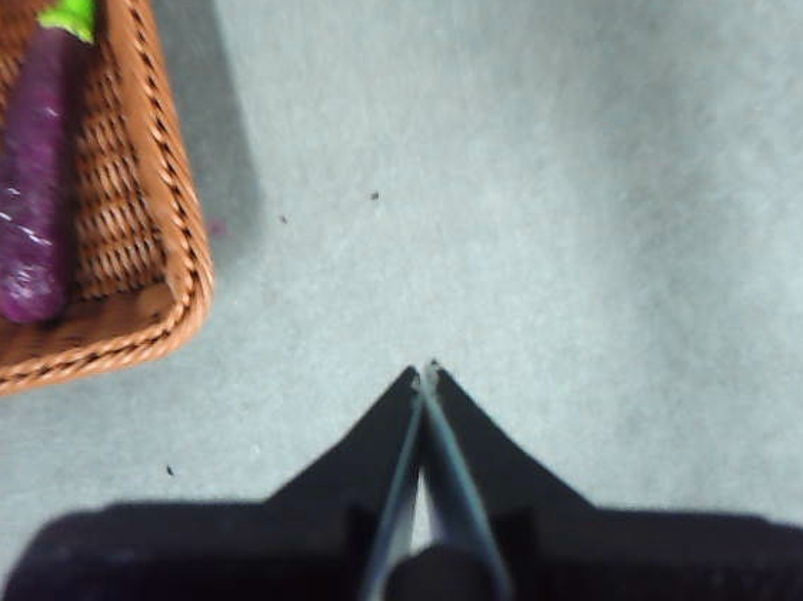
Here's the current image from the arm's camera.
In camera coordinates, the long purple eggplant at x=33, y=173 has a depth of 0.29 metres.
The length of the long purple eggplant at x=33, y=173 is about 0.15 metres.
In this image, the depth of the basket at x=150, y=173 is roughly 0.30 metres.
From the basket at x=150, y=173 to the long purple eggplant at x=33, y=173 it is 0.05 metres.
